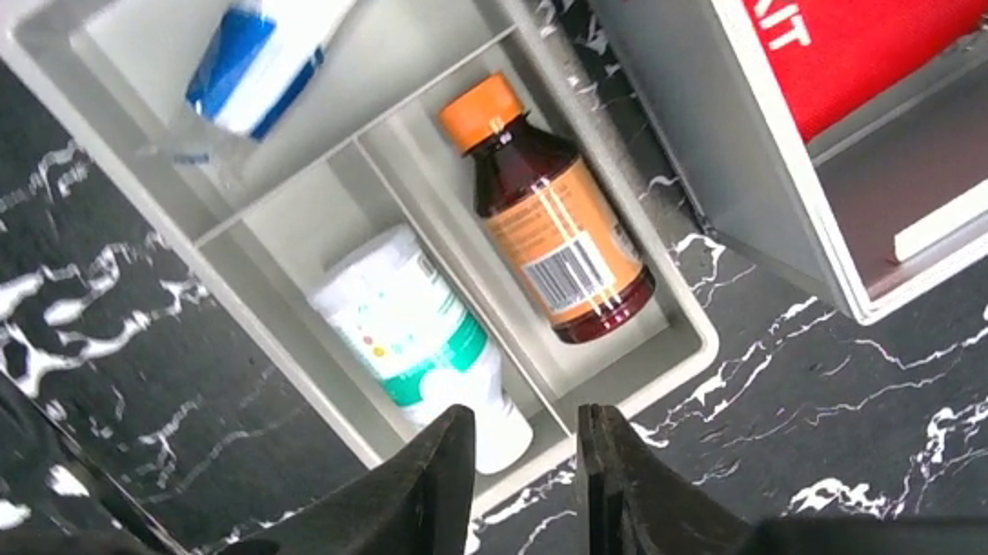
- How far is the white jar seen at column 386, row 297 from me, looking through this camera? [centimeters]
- approx. 24.7 cm
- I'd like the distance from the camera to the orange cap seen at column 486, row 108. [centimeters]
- approx. 24.3 cm
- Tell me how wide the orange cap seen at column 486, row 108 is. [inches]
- approx. 0.7 in
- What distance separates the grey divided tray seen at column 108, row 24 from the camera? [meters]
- approx. 0.244 m
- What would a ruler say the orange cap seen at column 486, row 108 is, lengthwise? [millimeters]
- approx. 26 mm
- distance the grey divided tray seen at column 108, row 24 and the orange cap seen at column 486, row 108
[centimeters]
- approx. 13.4 cm
